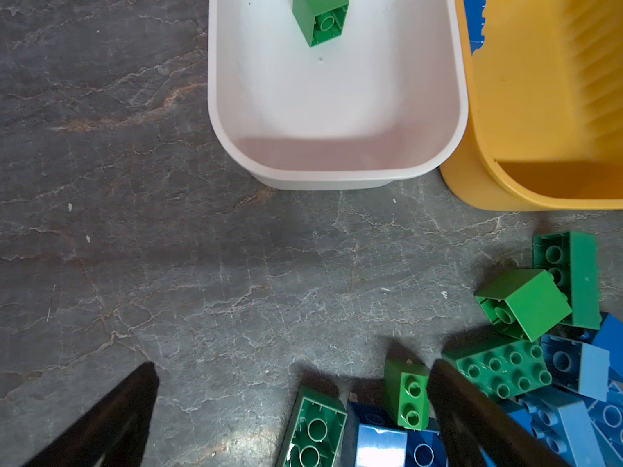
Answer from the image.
Carrying the yellow container seen at 575,138 to the white tub seen at 346,113 means a horizontal move to the left in the frame.
Horizontally, the gripper falls on this side of the long green brick seen at 316,427 in the photo: left
The vertical direction in the image that takes the gripper toward the white tub seen at 346,113 is up.
Along the image's vertical axis, the yellow container seen at 575,138 is displaced from the long green brick seen at 316,427 in this direction: up.
